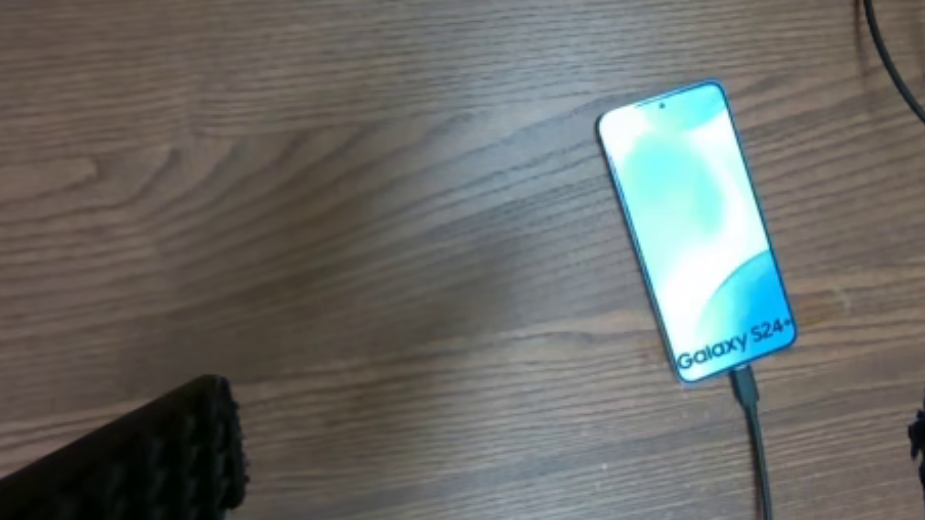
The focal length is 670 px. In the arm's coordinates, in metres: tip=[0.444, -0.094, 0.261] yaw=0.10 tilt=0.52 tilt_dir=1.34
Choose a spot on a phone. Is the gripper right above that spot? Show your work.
Phone: at (700, 234)
Going straight down, the gripper lands at: (467, 255)
Error right in the image ≈ 0.129 m
Error up in the image ≈ 0.012 m
Image right, in the arm's axes = (cos(yaw), sin(yaw)) = (cos(0.10), sin(0.10)) = (0.995, 0.100)
Image up, in the arm's axes = (-sin(yaw), cos(yaw)) = (-0.100, 0.995)
Move = error right × image right + error up × image up = 0.129 × (0.995, 0.100) + 0.012 × (-0.100, 0.995) = (0.127, 0.025) m
New position = tip + move = (0.444, -0.094) + (0.127, 0.025) = (0.571, -0.069) m
Length of the move = √(0.127² + 0.025²) = 0.129 m
Lined up (within 0.02 m)? 0.129 ≥ 0.02, so no
